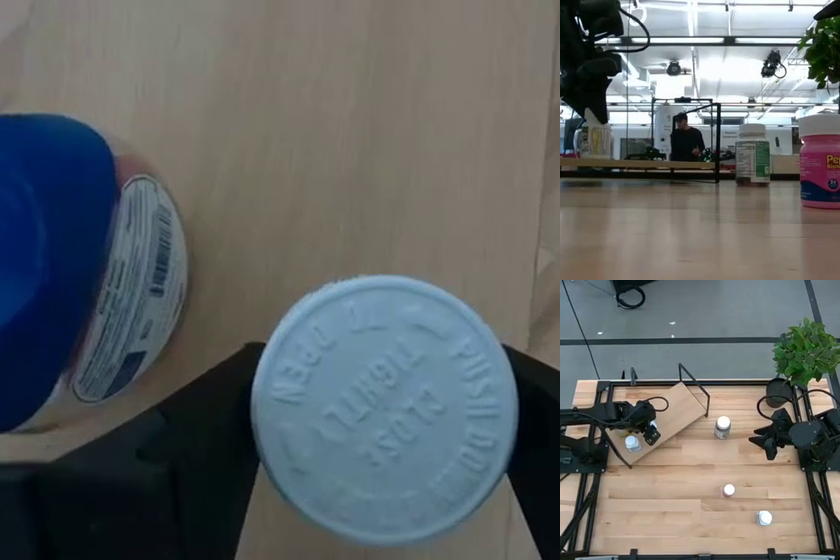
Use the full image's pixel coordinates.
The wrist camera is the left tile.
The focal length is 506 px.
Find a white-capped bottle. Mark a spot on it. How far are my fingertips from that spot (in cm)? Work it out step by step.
Where the fingertips would meet: at (383, 372), depth: about 11.0 cm
White-capped bottle: at (383, 408), depth: about 8.6 cm
Ahead = object depth - fingertip depth = 8.6 - 11.0 = -2.4 cm
Right of the fingertips: about -0.2 cm
Down from the fingertips: about 0.2 cm
Total distance = sqrt(ahead^2 + right^2 + down^2) = sqrt((-2.4)^2 + (-0.2)^2 + 0.2^2) = 2.4 cm
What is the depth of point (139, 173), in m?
0.12
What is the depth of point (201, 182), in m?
0.18
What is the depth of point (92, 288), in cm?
10.4
